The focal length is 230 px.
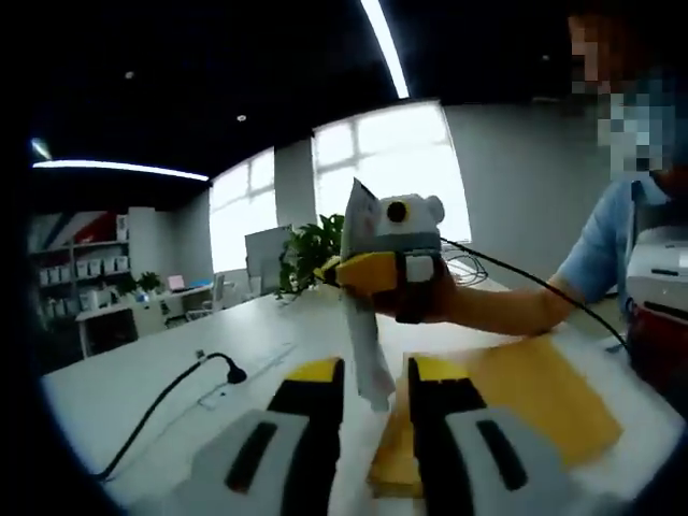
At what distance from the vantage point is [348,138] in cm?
257.6

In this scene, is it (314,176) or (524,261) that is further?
(314,176)

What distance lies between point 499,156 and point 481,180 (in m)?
0.388

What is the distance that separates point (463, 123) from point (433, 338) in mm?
2616

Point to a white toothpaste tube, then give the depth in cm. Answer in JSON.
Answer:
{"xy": [367, 323], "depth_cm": 14.8}

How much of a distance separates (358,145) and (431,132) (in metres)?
0.917

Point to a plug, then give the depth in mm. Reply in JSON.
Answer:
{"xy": [231, 374], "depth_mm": 293}

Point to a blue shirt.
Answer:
[602,247]

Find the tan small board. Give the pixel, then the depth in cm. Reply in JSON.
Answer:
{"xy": [539, 397], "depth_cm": 14.4}

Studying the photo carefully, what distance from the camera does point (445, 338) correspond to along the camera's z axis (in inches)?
15.99

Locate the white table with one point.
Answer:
(161, 376)

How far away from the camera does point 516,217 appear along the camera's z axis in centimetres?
202.6

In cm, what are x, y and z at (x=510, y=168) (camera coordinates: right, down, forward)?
(156.1, -105.7, 197.9)

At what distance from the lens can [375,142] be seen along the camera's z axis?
8.178ft

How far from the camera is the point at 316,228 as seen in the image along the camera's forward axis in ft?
3.163

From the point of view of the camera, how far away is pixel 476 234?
2199 mm

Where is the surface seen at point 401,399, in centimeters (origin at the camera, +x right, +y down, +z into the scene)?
(3.4, 14.1, 20.4)

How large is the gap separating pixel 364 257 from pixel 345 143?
2.914m

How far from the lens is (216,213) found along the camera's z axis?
3.348 meters

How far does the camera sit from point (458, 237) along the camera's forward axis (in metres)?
2.366

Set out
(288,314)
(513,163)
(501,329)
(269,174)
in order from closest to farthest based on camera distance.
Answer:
(501,329)
(288,314)
(513,163)
(269,174)

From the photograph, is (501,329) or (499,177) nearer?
(501,329)
